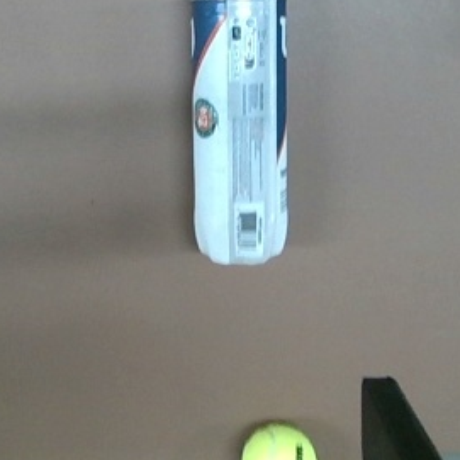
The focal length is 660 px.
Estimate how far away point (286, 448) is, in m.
0.564
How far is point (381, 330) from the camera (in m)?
0.588
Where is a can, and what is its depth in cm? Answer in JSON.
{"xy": [236, 24], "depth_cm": 47.5}
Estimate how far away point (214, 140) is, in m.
0.494
